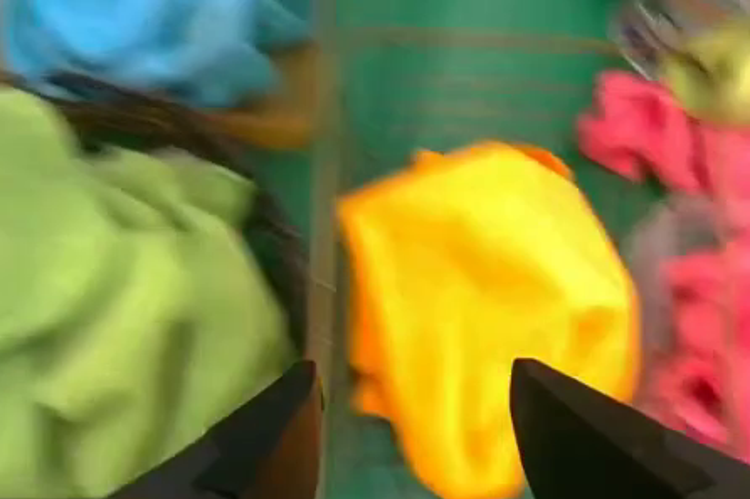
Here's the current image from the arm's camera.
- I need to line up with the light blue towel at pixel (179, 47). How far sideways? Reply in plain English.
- With respect to the gripper tips, the lateral displacement of the light blue towel at pixel (179, 47) is 11.8 cm to the left.
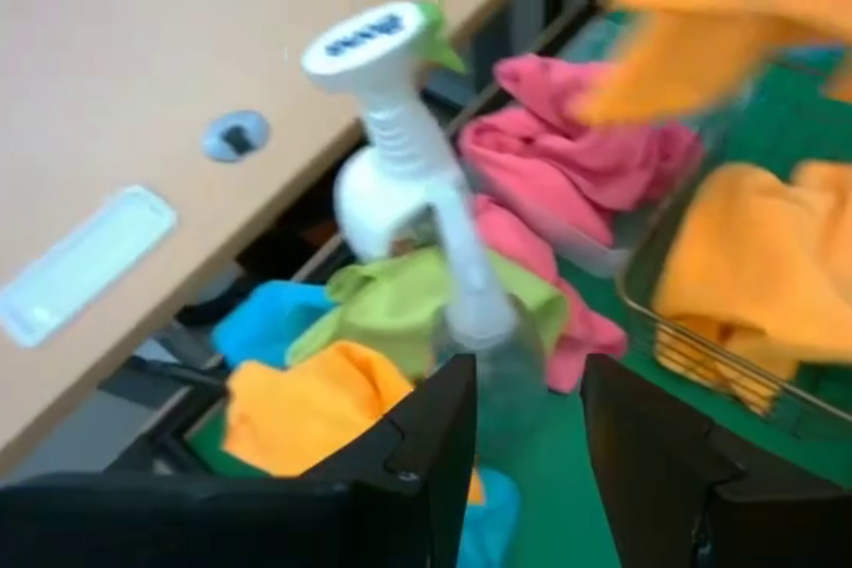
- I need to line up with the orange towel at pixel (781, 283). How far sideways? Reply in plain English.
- With respect to the gripper tips, the lateral displacement of the orange towel at pixel (781, 283) is 21.8 cm to the right.
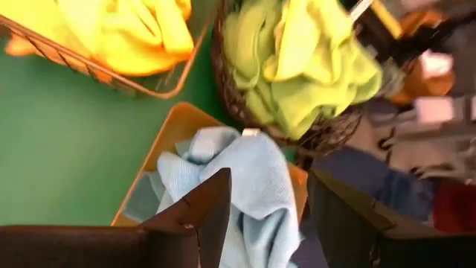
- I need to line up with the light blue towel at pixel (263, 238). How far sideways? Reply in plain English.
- With respect to the gripper tips, the lateral displacement of the light blue towel at pixel (263, 238) is 1.3 cm to the right.
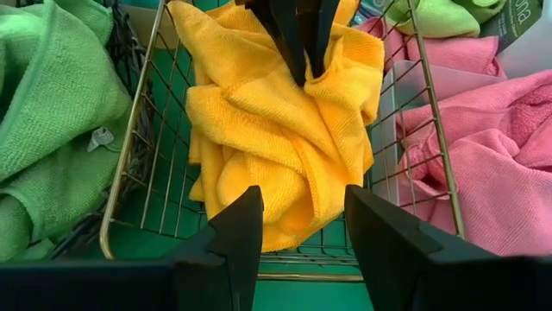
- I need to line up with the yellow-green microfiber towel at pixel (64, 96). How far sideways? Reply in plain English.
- With respect to the gripper tips, the lateral displacement of the yellow-green microfiber towel at pixel (64, 96) is 15.1 cm to the left.
